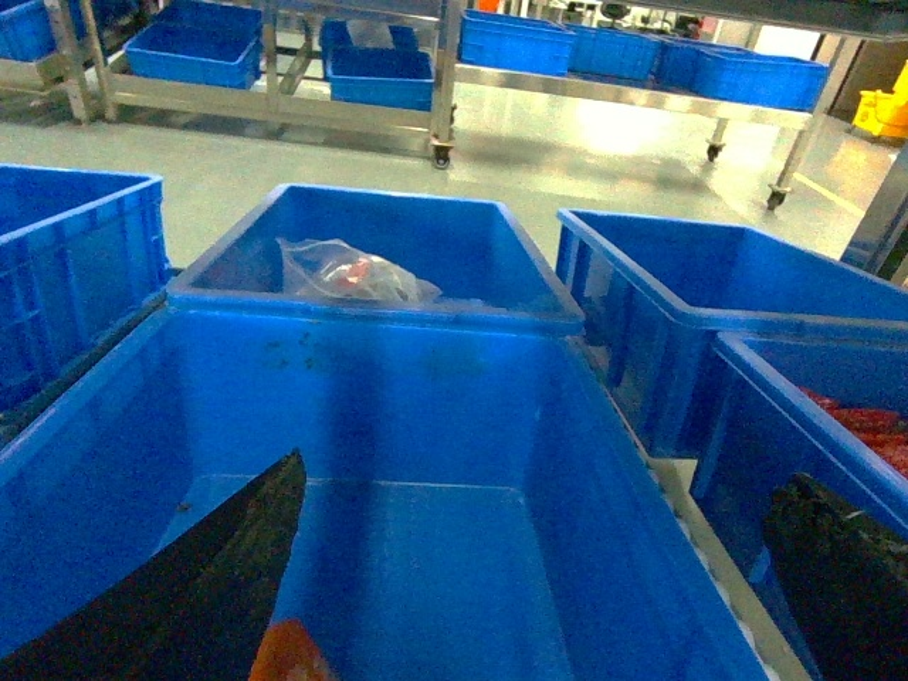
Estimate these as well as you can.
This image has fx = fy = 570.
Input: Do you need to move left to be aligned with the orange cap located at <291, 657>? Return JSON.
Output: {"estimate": true}
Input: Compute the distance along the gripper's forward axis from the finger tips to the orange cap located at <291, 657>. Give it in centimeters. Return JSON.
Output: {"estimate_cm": 12.5}
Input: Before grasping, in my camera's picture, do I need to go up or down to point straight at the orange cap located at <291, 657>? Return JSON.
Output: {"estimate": "down"}
